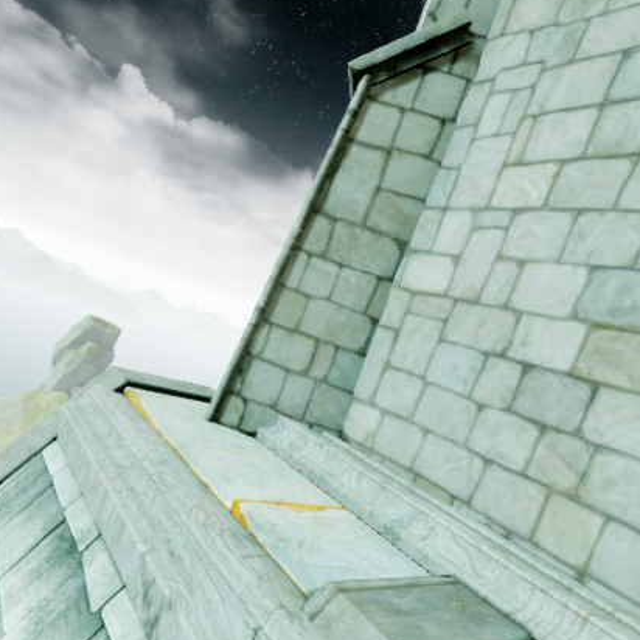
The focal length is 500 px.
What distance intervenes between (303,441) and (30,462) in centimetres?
265

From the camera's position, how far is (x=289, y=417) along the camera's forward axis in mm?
4658

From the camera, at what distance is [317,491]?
376cm

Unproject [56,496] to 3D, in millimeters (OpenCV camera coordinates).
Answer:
(-2173, 1457, 3732)

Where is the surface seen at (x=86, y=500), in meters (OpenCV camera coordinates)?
(-1.82, 1.41, 3.53)

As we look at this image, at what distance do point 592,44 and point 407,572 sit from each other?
12.4ft

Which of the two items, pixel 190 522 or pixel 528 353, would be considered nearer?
pixel 190 522

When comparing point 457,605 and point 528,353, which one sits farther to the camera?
point 528,353

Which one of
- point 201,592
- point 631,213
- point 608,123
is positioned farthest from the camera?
point 608,123

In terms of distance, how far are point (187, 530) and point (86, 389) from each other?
119 inches

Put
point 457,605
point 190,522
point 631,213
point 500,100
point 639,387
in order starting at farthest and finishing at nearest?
point 500,100 → point 631,213 → point 639,387 → point 190,522 → point 457,605

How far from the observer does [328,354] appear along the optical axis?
4.66 metres

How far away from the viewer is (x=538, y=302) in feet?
11.9

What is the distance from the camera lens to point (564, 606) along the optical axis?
2512mm

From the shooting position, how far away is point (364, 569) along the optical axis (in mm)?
2684

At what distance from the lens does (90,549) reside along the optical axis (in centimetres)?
307

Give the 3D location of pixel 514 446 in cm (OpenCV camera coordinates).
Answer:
(129, 87, 340)

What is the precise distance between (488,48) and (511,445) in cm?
332

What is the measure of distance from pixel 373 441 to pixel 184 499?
188cm

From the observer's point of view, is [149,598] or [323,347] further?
[323,347]

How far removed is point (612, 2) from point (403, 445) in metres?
3.41

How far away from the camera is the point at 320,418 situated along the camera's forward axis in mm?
4631

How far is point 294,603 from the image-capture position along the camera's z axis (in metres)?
2.22
